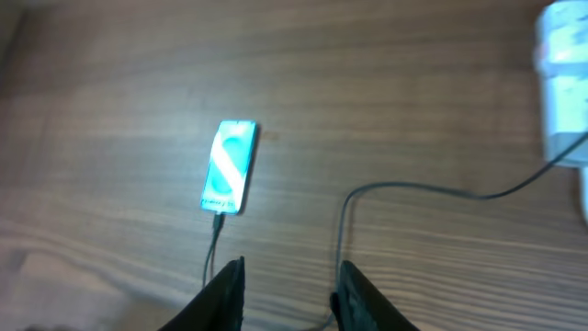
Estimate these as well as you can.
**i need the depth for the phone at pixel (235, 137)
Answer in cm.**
approximately 47.4 cm

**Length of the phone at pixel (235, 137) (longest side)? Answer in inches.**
approximately 5.8 in

